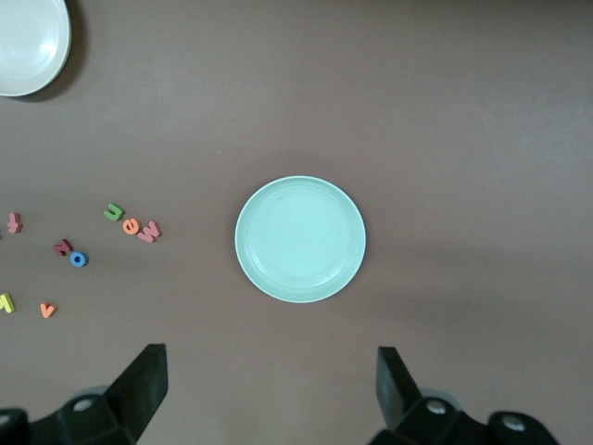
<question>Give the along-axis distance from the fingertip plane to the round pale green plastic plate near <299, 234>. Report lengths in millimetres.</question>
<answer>403</answer>
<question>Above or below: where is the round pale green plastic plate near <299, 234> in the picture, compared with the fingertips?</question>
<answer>above</answer>
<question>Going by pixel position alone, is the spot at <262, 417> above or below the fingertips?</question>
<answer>below</answer>
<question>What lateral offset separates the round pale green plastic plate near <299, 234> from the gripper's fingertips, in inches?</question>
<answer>right 0.6</answer>
